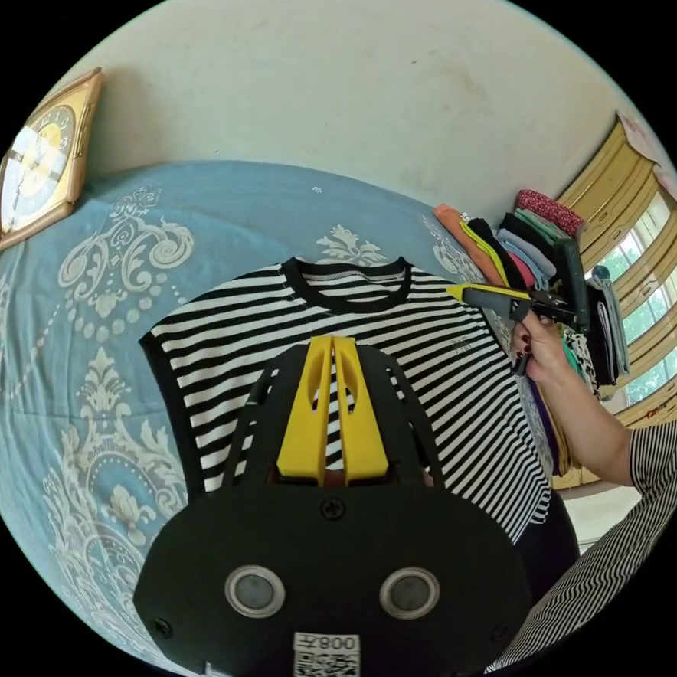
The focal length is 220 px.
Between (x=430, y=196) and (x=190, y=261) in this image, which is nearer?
(x=190, y=261)

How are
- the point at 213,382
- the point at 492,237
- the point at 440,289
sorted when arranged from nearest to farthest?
the point at 213,382 → the point at 440,289 → the point at 492,237

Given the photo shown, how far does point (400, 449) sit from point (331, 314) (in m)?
0.28

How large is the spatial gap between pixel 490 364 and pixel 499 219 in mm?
1268

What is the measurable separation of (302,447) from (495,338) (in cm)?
60.1

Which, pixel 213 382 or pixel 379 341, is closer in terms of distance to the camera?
pixel 213 382

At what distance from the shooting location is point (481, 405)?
1.224 feet

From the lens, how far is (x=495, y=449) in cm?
33.7

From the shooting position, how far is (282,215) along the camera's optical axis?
0.41m

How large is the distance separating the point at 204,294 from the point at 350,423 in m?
0.27

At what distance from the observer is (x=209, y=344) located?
23.3 centimetres

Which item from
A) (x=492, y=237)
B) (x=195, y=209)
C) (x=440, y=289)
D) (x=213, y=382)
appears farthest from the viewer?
(x=492, y=237)

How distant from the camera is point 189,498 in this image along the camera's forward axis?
148 millimetres

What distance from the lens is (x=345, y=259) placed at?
16.36 inches

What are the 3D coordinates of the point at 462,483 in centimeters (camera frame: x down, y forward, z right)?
(24.1, 27.6, 21.0)

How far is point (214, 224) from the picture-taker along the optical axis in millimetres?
333

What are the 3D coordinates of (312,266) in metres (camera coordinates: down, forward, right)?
(-0.125, 0.358, -0.044)

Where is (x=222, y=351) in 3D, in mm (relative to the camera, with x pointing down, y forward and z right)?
(15, 239, -141)

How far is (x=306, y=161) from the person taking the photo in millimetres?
560

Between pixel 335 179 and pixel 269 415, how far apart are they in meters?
0.74

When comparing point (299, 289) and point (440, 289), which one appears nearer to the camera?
point (299, 289)

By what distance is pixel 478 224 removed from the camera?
2.323ft

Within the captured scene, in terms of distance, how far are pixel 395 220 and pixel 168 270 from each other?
608mm
